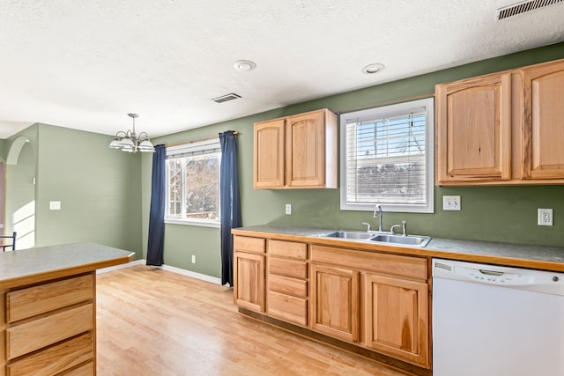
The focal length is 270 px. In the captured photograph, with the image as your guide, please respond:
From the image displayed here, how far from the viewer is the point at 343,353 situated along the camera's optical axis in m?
2.33

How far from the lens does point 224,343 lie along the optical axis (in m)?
2.48

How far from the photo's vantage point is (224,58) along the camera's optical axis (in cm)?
222

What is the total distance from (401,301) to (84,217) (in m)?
4.90

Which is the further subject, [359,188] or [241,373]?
[359,188]

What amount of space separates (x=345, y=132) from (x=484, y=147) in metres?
1.30

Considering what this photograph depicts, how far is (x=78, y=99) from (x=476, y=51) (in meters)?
3.98

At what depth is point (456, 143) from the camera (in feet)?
6.81

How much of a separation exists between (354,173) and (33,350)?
2.78 metres

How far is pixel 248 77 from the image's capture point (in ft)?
8.47

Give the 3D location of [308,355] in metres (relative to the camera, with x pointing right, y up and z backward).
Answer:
(0.23, -1.41, -2.30)

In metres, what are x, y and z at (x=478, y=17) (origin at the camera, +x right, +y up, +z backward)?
(1.23, 1.07, -1.72)

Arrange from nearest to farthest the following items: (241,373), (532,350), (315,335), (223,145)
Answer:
(532,350)
(241,373)
(315,335)
(223,145)

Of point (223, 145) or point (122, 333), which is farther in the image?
point (223, 145)

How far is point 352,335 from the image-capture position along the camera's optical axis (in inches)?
87.8

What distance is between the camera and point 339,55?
219 centimetres

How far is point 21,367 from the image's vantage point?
1.42m

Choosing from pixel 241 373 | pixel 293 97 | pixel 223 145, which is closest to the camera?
pixel 241 373

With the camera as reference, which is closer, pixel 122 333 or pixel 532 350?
pixel 532 350

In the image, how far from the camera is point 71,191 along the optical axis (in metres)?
4.42

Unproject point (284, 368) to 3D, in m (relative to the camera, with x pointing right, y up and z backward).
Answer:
(0.02, -1.41, -2.13)

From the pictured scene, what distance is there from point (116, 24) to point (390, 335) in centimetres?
289

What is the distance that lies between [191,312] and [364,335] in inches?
77.4
